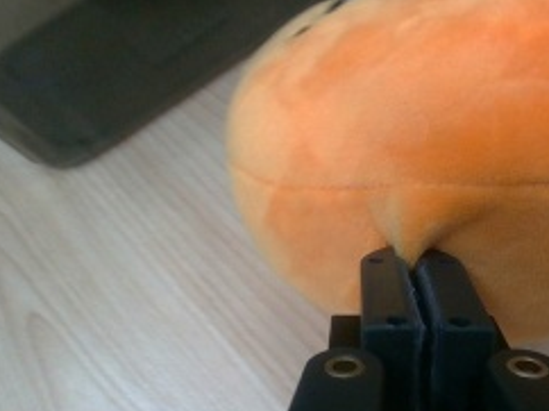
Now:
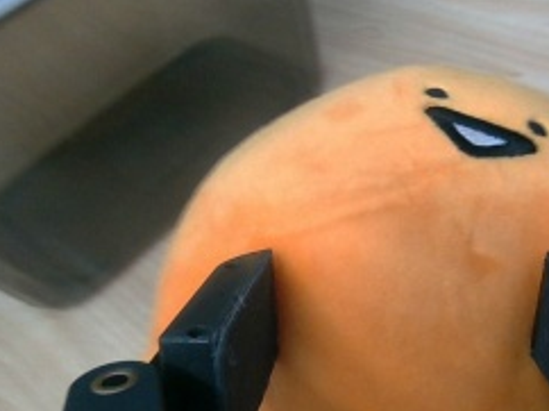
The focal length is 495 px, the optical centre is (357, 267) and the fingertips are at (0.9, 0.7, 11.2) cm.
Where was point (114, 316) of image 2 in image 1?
[109, 183]
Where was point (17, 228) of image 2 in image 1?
[25, 82]
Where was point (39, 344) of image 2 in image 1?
[36, 198]
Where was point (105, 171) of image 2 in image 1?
[116, 38]
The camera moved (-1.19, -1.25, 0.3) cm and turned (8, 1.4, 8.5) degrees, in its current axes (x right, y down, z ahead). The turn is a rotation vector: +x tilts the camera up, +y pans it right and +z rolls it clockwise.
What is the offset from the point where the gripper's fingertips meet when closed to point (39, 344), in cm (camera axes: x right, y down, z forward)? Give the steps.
Match in image 1: (36, 198)
Lens distortion: small
Corrected for the turn = (36, 198) rotated by (-8, -1.4, -8.5) degrees = (18, 316)
Disparity in y = 316 - 344 = -28 px
Pixels from centre = 316 - 267 = 49 px
Depth = (focal length · move down - pixels from centre · move ahead) / disparity = (495 · (-1.25) - 49 · 0.3) / (-28) = (-618.75 - 14.7) / (-28) = -633.45 / (-28) = 22.6 cm
Right of the camera ≈ -14.7 cm
Down from the camera ≈ 3.5 cm
Offset = (right, down, depth) - fingertips = (-14.7, 3.5, 22.6) - (0.9, 0.7, 11.2) = (-15.6, 2.8, 11.4) cm
Between the fingers? no
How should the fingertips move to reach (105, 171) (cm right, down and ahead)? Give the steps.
Match in image 1: (116, 38)
Lens distortion: small, but there's too little parallax to triangulate reliably
Depth by eye ≈ 25.5 cm
Right of the camera = (x - centre x) · depth / focal length = (105 - 357) · 25.5 / 495 = -13.0 cm
Down from the camera = (y - centre y) · depth / focal length = (171 - 267) · 25.5 / 495 = -4.9 cm
Offset = (right, down, depth) - fingertips = (-13.0, -4.9, 25.5) - (0.9, 0.7, 11.2) = (-13.9, -5.6, 14.3) cm
Between the fingers? no
